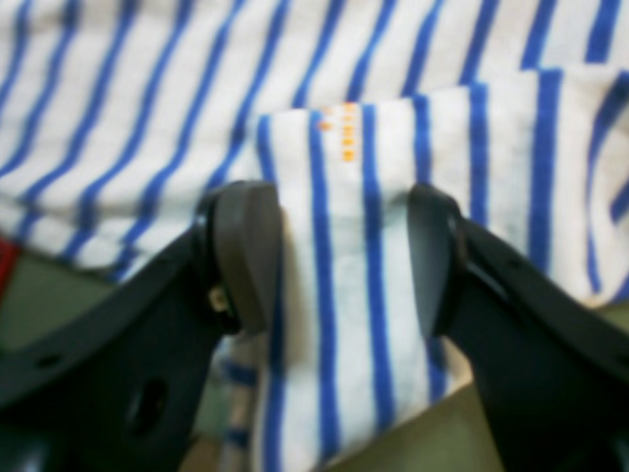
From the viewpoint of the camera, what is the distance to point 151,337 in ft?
0.231

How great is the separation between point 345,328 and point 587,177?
96 mm

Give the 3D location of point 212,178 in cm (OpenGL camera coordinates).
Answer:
(-3.8, 2.2, -14.0)

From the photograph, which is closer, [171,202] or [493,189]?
[493,189]

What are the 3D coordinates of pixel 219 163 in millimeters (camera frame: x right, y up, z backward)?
(-36, 28, -141)

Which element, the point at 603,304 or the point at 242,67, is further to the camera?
the point at 242,67

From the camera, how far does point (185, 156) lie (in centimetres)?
14.5

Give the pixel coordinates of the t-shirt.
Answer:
[348, 217]

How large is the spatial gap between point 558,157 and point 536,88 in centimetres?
2.8

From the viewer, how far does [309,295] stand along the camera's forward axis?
0.127m

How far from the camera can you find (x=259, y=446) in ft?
0.403

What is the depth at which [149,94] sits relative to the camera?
14.8cm

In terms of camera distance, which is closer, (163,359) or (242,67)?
(163,359)

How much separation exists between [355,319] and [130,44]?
0.450 feet

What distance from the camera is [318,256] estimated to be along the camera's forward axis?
0.411ft

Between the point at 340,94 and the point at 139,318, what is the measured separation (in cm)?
10.4

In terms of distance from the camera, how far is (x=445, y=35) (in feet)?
0.409

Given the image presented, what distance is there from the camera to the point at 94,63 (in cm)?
14.9
